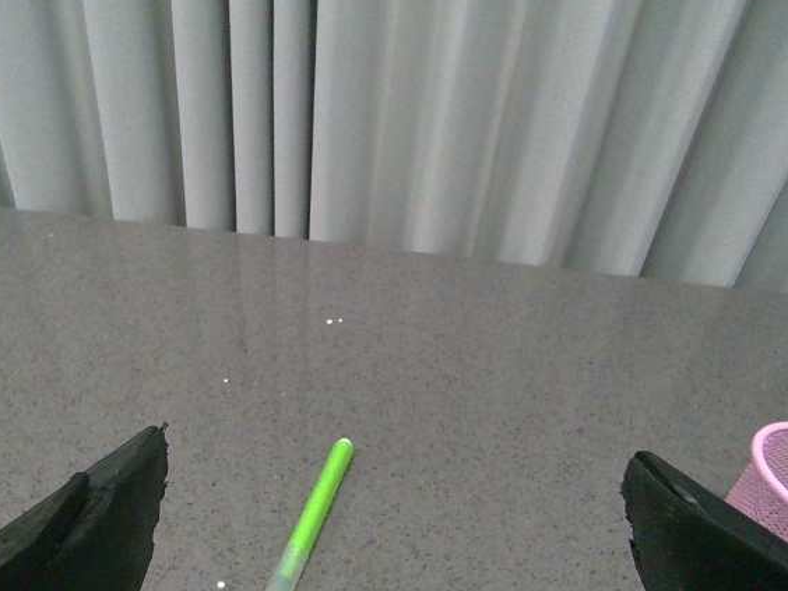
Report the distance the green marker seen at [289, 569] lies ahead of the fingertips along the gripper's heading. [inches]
5.4 in.
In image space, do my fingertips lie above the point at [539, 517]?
Yes.
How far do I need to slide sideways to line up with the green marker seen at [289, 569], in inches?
Left by 1.6 in.
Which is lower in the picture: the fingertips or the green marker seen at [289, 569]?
The green marker seen at [289, 569].
